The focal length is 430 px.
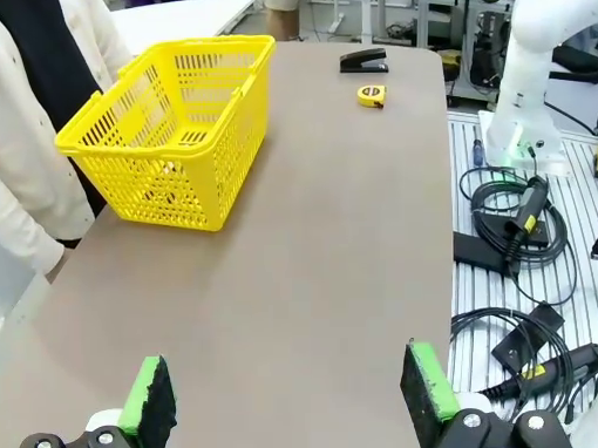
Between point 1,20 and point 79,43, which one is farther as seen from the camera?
point 79,43

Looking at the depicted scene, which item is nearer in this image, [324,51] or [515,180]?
[515,180]

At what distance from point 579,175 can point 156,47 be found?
1008mm

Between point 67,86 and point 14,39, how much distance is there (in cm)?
14.2

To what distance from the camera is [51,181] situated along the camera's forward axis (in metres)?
0.666

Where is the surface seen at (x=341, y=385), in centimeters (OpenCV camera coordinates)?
(5.2, 18.7, 47.0)

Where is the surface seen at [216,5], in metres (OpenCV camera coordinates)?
(-0.321, -0.883, 1.533)

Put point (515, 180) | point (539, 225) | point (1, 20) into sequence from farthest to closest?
point (515, 180)
point (539, 225)
point (1, 20)

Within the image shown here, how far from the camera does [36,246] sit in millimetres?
633

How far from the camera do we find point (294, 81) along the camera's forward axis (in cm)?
97.0

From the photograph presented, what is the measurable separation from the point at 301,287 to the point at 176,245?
210mm

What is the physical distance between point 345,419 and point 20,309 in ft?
5.764

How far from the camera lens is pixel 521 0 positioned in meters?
0.719

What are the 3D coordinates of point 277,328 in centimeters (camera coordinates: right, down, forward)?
(-2.7, 13.3, 52.8)

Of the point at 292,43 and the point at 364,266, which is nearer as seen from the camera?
the point at 364,266

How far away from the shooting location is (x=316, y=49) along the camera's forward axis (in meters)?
1.089

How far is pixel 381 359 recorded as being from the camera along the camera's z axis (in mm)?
489

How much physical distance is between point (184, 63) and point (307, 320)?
1.779ft

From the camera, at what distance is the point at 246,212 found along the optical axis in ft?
2.210

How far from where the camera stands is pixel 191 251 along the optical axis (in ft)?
2.054

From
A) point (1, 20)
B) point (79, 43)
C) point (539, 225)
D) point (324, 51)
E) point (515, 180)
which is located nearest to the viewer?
point (1, 20)

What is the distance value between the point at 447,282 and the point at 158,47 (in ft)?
2.154

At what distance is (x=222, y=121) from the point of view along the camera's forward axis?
1.721ft
